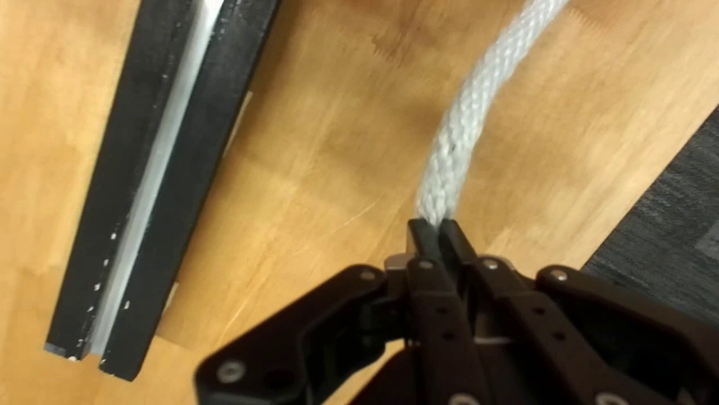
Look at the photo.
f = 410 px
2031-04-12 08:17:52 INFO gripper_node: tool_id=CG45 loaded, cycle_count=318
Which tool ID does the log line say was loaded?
CG45
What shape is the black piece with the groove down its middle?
Long, straight and narrow
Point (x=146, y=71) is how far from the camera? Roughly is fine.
Somewhere near 0.24 m.
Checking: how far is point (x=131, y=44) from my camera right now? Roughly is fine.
About 0.23 m.
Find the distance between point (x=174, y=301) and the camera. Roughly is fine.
Looks like 0.35 m.
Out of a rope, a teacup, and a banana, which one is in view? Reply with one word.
Rope
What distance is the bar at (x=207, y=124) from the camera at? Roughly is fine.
That's 0.24 m.
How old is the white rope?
I can't tell the rope's age from this photo.
